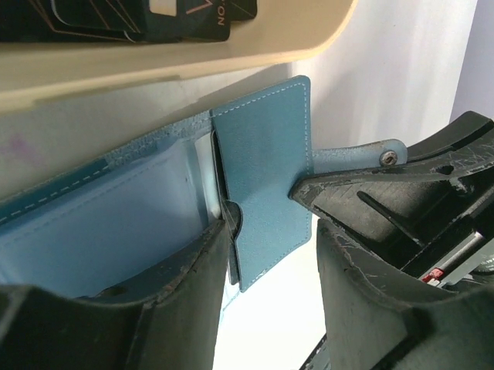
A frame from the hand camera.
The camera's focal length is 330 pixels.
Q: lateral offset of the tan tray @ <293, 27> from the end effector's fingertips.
0.008 m right

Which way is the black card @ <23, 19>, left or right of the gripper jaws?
left

